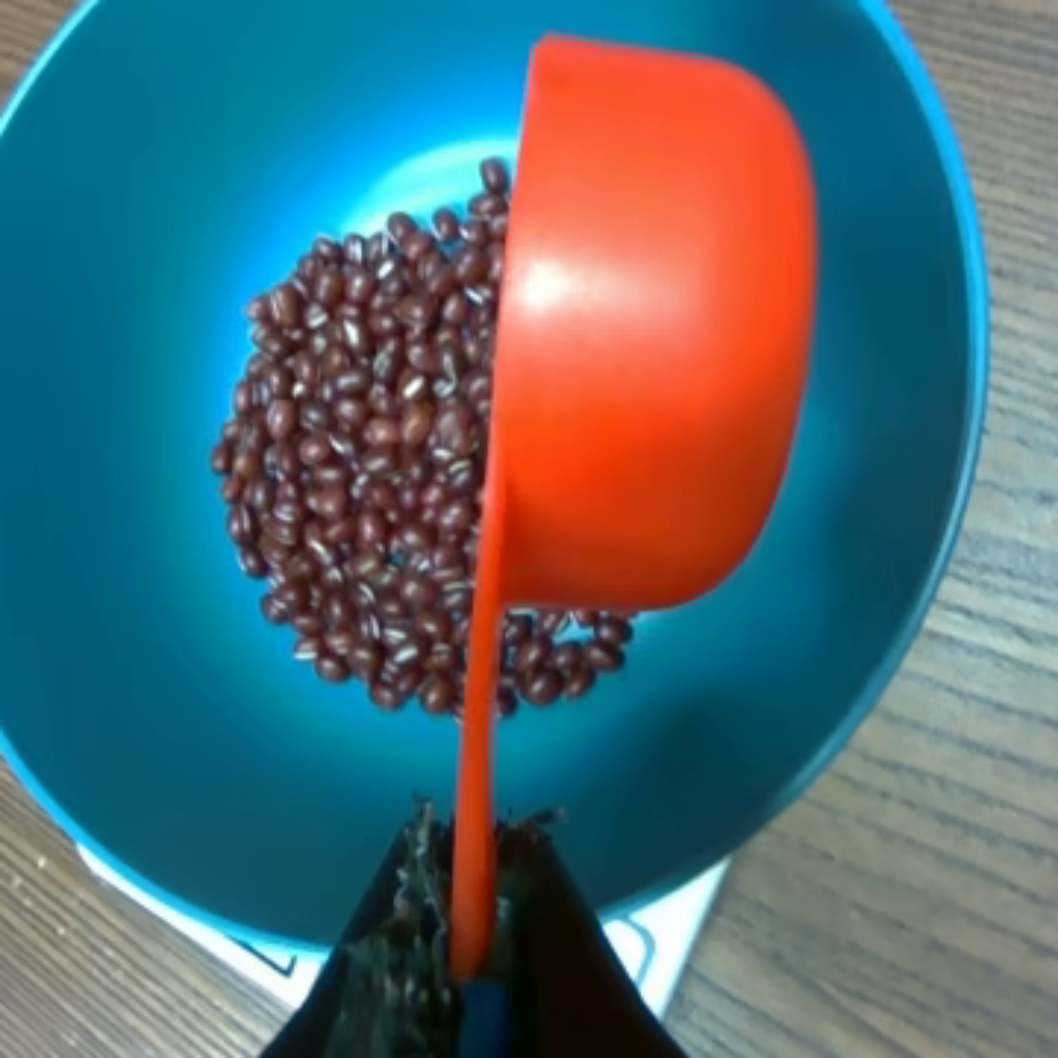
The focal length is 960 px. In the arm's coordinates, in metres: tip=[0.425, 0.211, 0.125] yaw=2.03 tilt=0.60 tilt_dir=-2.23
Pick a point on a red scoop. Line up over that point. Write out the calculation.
Red scoop: at (642, 351)
Going straight down, the gripper lands at: (607, 779)
Gap right in the picture ≈ 0.015 m
Gap up in the picture ≈ 0.051 m
Picture right, in the arm's axes = (cos(yaw), sin(yaw)) = (cos(2.03), sin(2.03)) = (-0.443, 0.896)
Picture up, in the arm's axes = (-sin(yaw), cos(yaw)) = (-0.896, -0.443)
Move = gap right × picture right + gap up × picture up = 0.015 × (-0.443, 0.896) + 0.051 × (-0.896, -0.443) = (-0.052, -0.009) m
Target = tip + move = (0.425, 0.211) + (-0.052, -0.009) = (0.373, 0.202) m
Length of the move = √((-0.052)² + (-0.009)²) = 0.053 m
Already lined up (within 0.02 m)? 0.053 ≥ 0.02, so no
